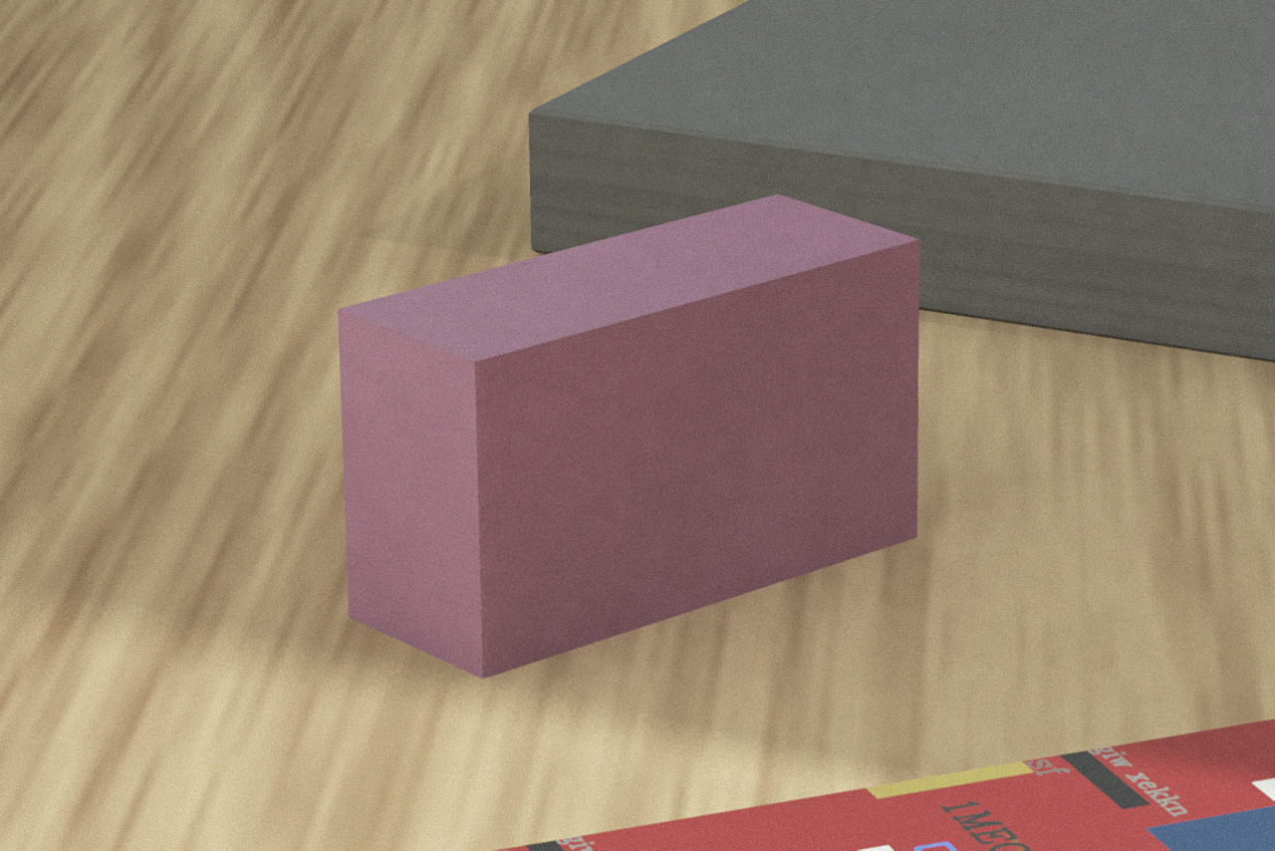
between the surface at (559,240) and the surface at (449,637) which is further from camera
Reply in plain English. The surface at (559,240) is further.
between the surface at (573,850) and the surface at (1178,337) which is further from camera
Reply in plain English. The surface at (1178,337) is further.
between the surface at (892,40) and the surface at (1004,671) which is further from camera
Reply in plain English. The surface at (892,40) is further.
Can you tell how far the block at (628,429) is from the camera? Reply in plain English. I'd say 694 mm.
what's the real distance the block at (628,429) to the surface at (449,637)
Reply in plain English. Straight line: 39 mm.
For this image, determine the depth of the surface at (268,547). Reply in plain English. It's about 739 mm away.
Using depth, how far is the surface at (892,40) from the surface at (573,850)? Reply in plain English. I get 336 mm.
